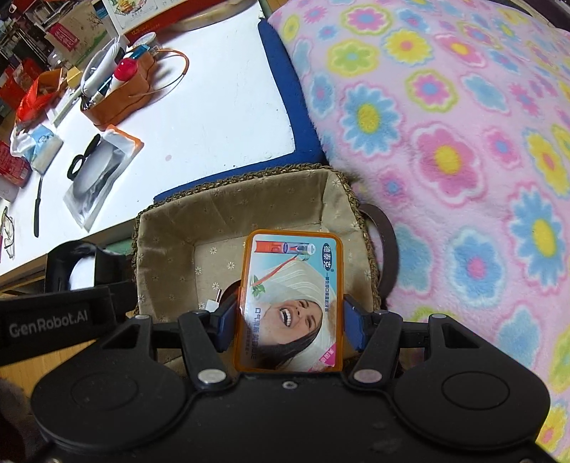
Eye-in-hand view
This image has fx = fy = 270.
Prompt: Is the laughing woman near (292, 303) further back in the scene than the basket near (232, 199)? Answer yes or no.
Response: No.

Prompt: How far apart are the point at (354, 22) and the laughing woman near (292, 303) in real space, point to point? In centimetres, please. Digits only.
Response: 34

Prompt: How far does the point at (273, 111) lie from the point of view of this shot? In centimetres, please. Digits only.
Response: 32

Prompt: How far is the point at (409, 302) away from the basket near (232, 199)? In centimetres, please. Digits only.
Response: 20

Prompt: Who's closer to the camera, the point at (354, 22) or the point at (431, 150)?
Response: point at (431, 150)

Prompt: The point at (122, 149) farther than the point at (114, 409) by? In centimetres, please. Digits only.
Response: 29

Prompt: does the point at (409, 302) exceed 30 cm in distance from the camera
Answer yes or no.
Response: No.

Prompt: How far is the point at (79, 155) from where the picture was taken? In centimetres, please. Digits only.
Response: 36

